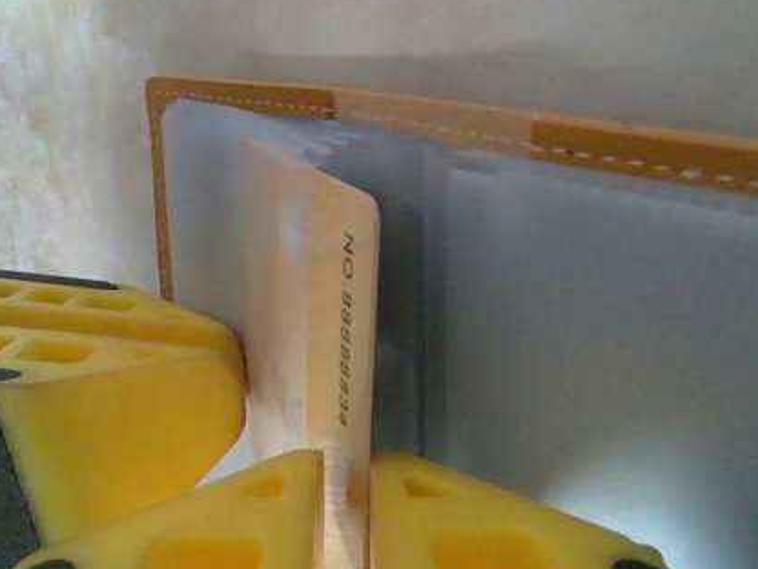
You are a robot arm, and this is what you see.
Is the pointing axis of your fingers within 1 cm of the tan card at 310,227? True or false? False.
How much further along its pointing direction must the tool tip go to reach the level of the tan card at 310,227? Approx. 26 mm.
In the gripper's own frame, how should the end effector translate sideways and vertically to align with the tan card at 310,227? 5 mm to the left and 25 mm up.
